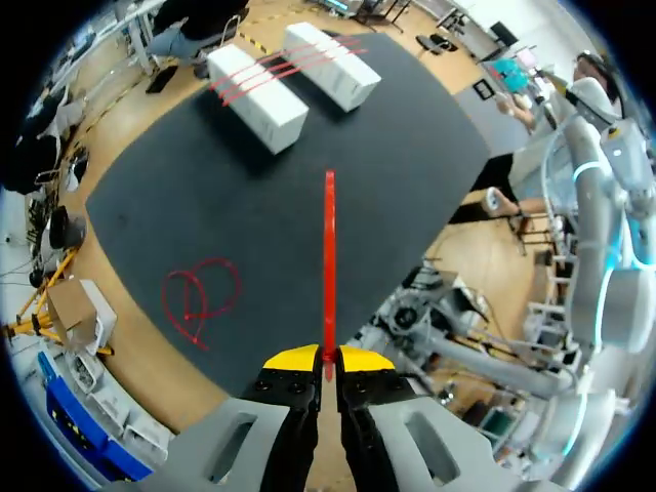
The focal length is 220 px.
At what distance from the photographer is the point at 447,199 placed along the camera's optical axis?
1.791 feet

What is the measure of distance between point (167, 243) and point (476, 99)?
2.03 metres

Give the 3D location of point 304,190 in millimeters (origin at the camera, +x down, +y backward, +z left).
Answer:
(-127, -422, 56)

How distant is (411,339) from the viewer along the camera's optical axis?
3.743 feet

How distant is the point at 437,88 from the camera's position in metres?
0.57

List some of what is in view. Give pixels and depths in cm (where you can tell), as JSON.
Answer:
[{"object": "red tape", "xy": [328, 257]}, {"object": "loose red coil", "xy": [200, 297], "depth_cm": 35.4}, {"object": "counter", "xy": [410, 154], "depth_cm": 50.9}]

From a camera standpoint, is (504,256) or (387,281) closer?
(387,281)

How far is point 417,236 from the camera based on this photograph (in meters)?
0.51

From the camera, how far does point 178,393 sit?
521 mm

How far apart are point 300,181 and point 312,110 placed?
19.2 centimetres

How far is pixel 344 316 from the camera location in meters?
0.45

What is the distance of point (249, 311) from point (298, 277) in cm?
11.7

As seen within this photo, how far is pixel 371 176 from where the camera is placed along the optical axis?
470 millimetres

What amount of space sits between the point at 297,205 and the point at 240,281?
184 millimetres

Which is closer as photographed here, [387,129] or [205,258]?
[205,258]

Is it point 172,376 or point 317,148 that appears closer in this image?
point 317,148

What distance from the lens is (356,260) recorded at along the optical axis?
0.45 metres

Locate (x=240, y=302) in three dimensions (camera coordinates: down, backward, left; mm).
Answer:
(94, -379, 175)
